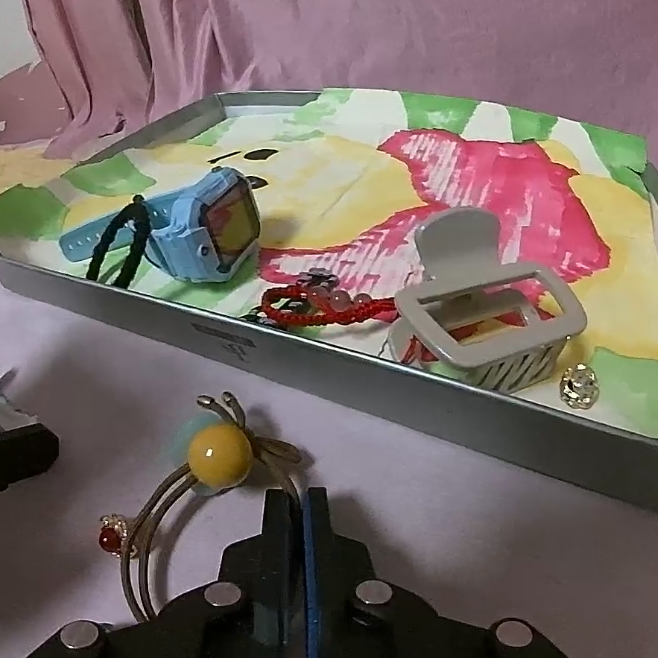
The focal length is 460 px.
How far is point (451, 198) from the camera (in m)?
0.229
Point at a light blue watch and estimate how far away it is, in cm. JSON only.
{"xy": [206, 227], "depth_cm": 17.2}
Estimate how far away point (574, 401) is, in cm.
13.0
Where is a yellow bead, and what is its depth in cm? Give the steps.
Location: (217, 453)
Endpoints: (205, 427), (234, 485)
Size in the image = sqrt((234 - 205)^2 + (485 - 427)^2) = 65 px
Physical size: about 1.8 cm
Depth = focal length * physical size / size in the image = 460 * 1.8 / 65 = 12.7 cm
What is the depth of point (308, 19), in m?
0.677
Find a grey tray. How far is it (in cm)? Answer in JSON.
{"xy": [653, 473], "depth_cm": 9.4}
